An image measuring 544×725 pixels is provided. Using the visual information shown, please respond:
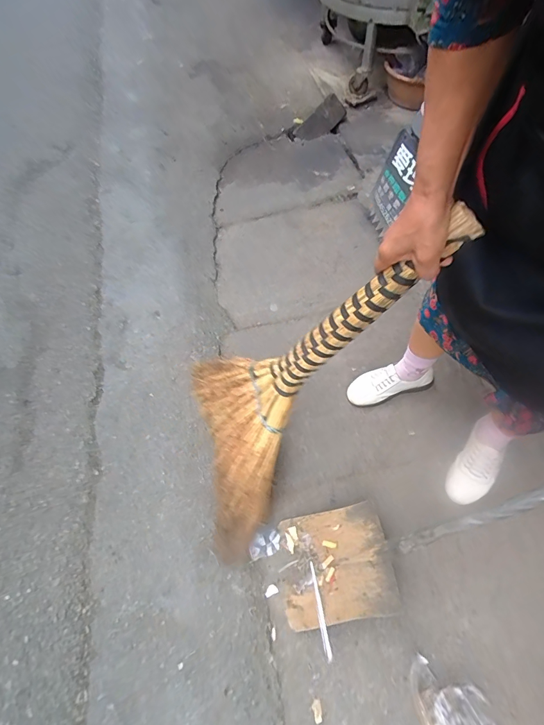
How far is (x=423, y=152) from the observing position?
0.364m

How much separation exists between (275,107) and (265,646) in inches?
73.43

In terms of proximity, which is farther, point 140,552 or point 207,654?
point 140,552

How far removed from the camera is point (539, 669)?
26.51 inches

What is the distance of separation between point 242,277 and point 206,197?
1.191 feet

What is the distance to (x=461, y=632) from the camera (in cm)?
71.0

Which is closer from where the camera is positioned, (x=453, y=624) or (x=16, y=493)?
(x=453, y=624)

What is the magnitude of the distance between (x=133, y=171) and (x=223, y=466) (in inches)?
42.65

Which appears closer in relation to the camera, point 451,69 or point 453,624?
point 451,69

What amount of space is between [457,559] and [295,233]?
1.082 m

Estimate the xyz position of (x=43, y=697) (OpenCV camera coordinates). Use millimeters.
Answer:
(-410, 600, 655)

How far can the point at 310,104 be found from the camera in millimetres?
1573

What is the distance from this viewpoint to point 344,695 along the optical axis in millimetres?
682

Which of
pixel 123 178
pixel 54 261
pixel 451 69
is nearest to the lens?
pixel 451 69

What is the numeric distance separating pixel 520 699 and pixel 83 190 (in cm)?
167.6

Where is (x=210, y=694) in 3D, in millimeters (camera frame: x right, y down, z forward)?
(-113, 608, 670)

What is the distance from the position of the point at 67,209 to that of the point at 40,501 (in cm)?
88.1

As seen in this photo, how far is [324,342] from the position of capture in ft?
1.857

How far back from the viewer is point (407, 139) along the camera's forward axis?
3.342ft

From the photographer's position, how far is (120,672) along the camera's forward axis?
2.224 ft

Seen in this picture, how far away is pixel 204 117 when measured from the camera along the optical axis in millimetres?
1498

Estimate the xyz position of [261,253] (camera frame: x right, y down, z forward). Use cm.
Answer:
(-3.7, -38.3, 127.9)

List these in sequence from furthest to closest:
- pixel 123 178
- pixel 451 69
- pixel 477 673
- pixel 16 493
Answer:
pixel 123 178
pixel 16 493
pixel 477 673
pixel 451 69
